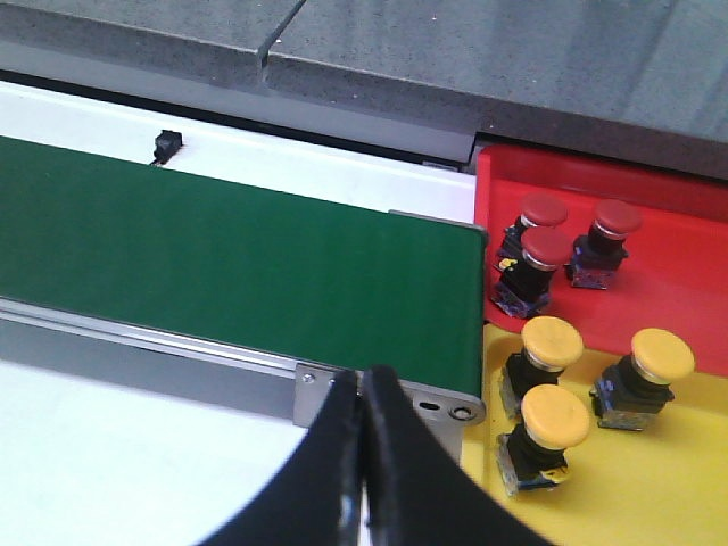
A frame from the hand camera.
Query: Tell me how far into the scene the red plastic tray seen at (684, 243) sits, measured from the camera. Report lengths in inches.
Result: Roughly 21.5 in from the viewpoint.
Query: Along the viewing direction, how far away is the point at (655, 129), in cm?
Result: The depth is 51.8 cm.
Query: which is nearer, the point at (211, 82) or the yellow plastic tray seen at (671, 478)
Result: Closer: the yellow plastic tray seen at (671, 478)
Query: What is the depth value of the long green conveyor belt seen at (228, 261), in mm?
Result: It's 379 mm away.
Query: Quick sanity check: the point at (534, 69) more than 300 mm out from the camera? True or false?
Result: true
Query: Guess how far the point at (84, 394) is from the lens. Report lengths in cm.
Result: Somewhere near 37.7 cm.
